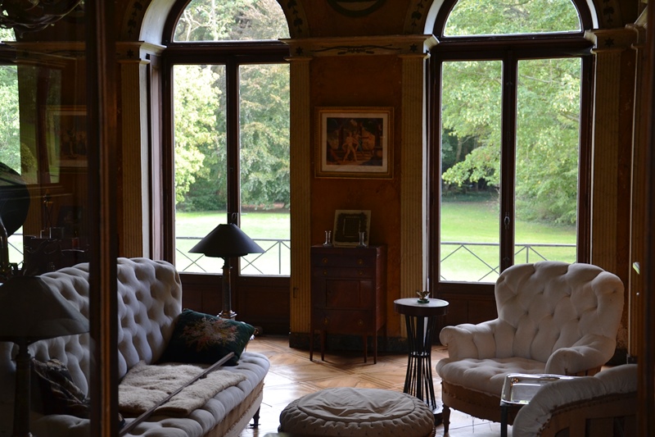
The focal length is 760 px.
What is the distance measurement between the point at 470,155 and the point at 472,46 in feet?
3.39

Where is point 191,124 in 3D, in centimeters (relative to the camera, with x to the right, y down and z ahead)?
(-140, -97, 783)

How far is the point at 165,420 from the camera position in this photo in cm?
357

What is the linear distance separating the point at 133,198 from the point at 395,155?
2656mm

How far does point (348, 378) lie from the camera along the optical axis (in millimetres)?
6254

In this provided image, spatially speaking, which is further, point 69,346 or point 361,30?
point 361,30

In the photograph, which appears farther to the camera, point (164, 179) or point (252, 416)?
point (164, 179)

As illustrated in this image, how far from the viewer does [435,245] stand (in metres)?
7.39

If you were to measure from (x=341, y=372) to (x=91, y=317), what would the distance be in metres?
4.95

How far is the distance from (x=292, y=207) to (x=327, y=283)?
0.94m

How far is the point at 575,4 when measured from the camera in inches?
272

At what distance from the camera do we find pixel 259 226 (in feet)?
25.5

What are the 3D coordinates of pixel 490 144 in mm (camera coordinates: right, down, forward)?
(1555, -705, 7242)

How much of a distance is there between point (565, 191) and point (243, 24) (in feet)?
11.7

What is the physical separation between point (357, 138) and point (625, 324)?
2897mm

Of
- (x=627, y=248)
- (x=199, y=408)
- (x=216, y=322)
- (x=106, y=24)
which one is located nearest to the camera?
(x=106, y=24)

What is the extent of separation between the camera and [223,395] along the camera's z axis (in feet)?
13.1

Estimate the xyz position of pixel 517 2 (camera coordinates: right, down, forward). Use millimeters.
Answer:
(1770, -2011, 7066)

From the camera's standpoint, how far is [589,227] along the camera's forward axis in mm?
6902

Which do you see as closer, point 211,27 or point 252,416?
point 252,416

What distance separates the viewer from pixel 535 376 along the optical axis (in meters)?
3.59

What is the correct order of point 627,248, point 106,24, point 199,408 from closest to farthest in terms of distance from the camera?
point 106,24 < point 199,408 < point 627,248

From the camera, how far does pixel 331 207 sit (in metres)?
7.20
